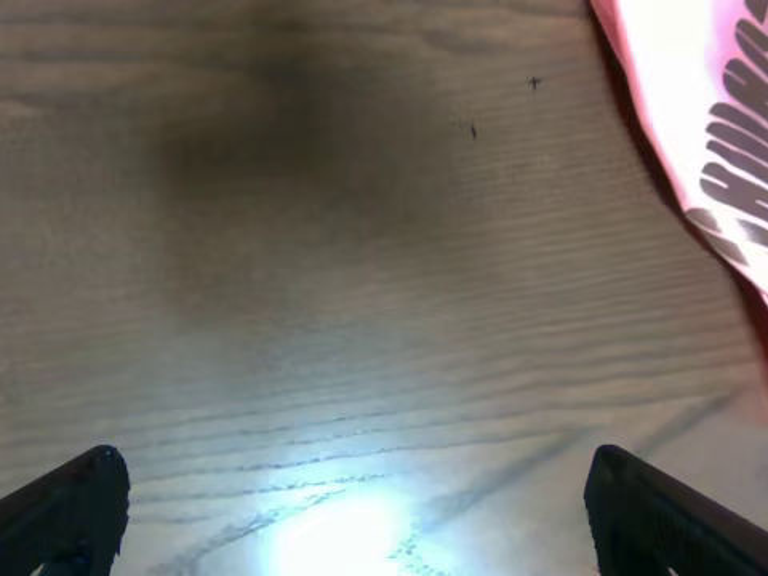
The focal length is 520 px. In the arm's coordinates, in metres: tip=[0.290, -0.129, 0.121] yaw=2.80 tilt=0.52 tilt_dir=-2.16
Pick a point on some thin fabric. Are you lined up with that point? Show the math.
Thin fabric: pixel (738, 64)
Spot straight below the gripper: (304, 380)
Error right in the image ≈ 0.207 m
Error up in the image ≈ 0.151 m
Image right, in the arm's axes = (cos(yaw), sin(yaw)) = (cos(2.80), sin(2.80)) = (-0.942, 0.335)
Image up, in the arm's axes = (-sin(yaw), cos(yaw)) = (-0.335, -0.942)
Move = error right · image right + error up · image up = 0.207 · (-0.942, 0.335) + 0.151 · (-0.335, -0.942) = (-0.246, -0.073) m
Goal = tip + move = (0.290, -0.129) + (-0.246, -0.073) = (0.044, -0.202) m
Distance to move = √((-0.246)² + (-0.073)²) = 0.257 m
Lined up (within 0.02 m)? 0.257 ≥ 0.02, so no
